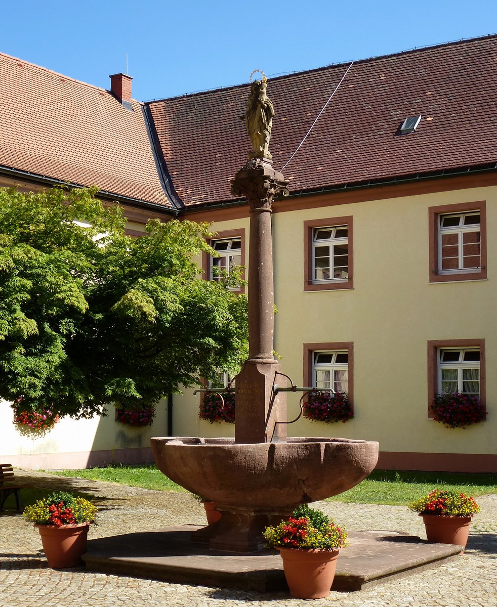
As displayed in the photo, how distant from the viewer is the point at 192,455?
8.03 meters

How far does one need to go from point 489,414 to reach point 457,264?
10.4 feet

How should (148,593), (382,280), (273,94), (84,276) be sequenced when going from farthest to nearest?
1. (273,94)
2. (382,280)
3. (84,276)
4. (148,593)

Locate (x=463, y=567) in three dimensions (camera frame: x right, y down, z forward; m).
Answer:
(2.02, 2.49, 8.28)

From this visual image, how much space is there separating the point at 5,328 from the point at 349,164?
11078 mm

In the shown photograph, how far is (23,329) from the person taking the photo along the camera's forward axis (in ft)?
35.4

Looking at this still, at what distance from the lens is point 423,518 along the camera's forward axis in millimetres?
9078

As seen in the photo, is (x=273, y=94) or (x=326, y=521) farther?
(x=273, y=94)

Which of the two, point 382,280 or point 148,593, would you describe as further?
point 382,280

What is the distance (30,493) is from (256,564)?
25.5 feet

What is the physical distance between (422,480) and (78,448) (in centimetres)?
742

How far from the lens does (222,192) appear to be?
69.2 ft

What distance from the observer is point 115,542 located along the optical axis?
902 centimetres

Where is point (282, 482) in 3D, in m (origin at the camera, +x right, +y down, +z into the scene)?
(0.31, 1.63, 7.98)

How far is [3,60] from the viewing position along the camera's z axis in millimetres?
21922

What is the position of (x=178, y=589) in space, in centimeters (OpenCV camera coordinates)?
(-58, 238, 732)

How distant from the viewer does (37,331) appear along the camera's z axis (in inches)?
432

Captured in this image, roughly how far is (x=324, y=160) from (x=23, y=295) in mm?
10942

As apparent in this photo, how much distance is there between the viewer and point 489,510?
12789 mm

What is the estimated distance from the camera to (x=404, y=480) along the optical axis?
16766 mm

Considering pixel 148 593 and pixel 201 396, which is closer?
pixel 148 593

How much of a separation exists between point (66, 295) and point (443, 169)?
9.75m

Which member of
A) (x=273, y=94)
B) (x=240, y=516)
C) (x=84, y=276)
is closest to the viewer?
(x=240, y=516)
